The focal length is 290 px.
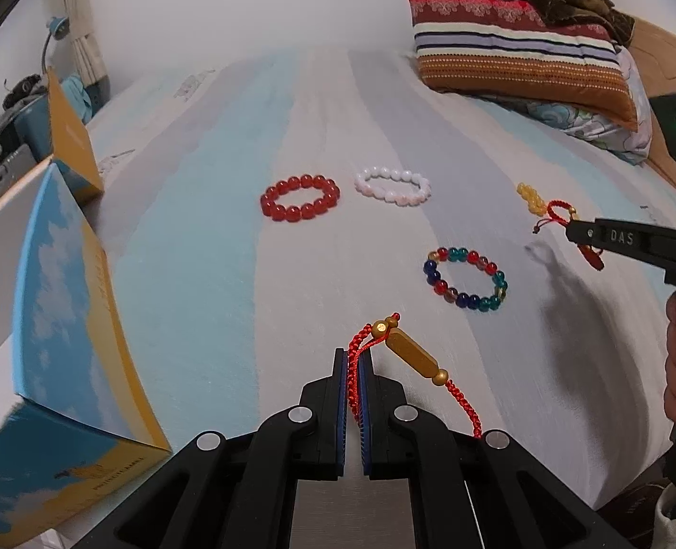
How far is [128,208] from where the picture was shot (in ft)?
0.95

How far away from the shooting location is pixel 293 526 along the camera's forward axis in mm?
110

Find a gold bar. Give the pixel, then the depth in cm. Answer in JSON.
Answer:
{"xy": [413, 355], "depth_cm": 12.1}

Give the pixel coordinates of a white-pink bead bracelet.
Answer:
[392,186]

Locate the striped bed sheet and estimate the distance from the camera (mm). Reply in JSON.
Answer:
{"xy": [210, 262], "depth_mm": 226}

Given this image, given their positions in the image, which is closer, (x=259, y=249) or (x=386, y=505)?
(x=386, y=505)

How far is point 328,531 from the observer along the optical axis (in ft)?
0.35

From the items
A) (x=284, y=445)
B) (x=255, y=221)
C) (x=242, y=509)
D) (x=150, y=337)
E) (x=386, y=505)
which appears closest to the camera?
(x=242, y=509)

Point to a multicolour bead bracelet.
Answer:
(466,280)

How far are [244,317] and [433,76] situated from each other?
31.50 inches

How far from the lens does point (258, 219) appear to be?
0.855ft

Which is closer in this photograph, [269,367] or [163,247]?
[269,367]

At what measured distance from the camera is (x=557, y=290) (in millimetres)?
207

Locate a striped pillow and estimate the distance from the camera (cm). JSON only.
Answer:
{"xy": [520, 67], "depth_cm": 50.5}

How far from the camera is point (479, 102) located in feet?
2.03

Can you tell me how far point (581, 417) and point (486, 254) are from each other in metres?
0.16

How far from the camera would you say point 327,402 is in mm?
85

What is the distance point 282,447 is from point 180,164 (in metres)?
0.42

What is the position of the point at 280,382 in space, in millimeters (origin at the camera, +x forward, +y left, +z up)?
(165, 35, -64)

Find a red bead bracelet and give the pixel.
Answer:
(299, 197)

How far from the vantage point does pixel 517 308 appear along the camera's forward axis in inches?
7.75

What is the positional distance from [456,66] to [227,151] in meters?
0.64

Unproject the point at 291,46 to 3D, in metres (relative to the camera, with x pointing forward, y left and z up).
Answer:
(0.861, 0.189, 0.879)
